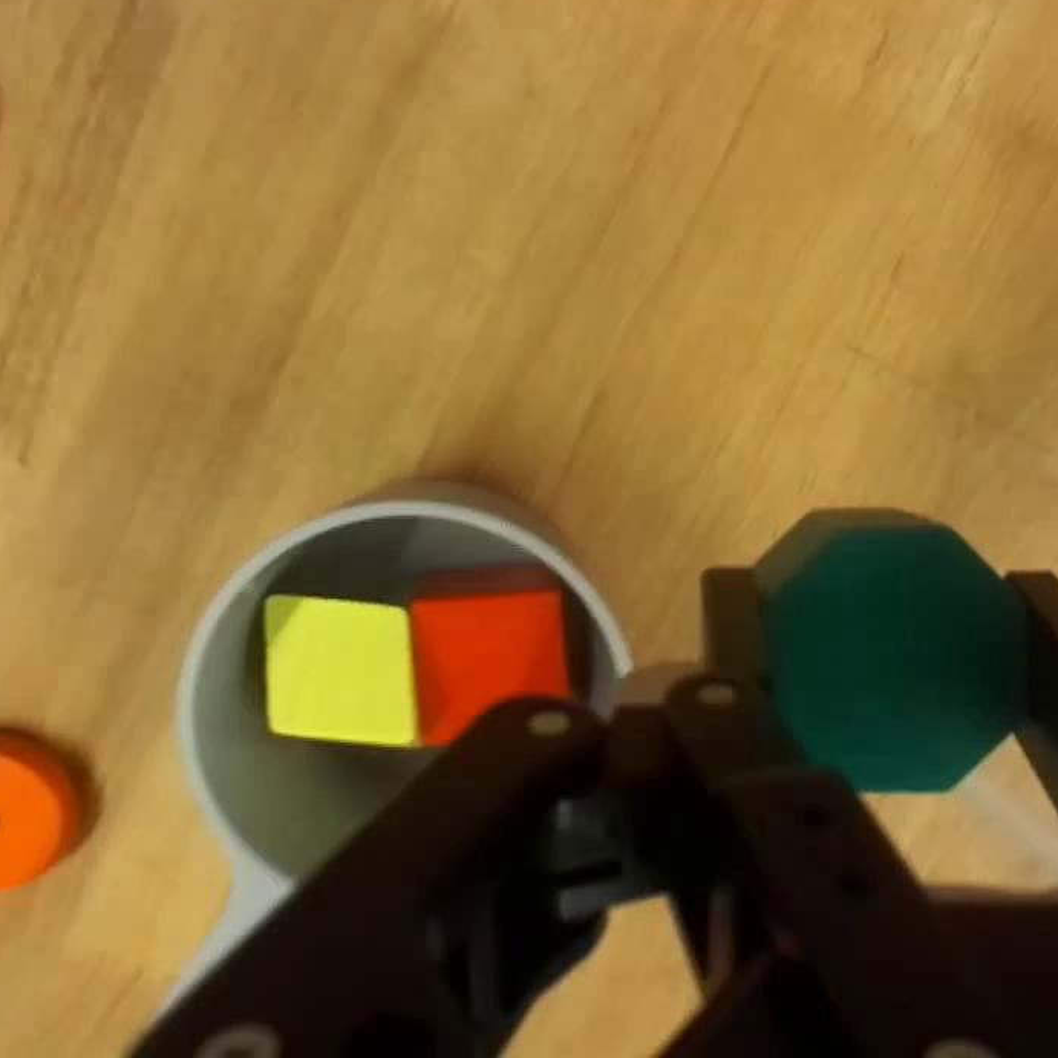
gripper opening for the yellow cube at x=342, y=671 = 3 cm.
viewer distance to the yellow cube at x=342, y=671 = 23 cm.
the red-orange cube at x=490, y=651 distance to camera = 24 cm.
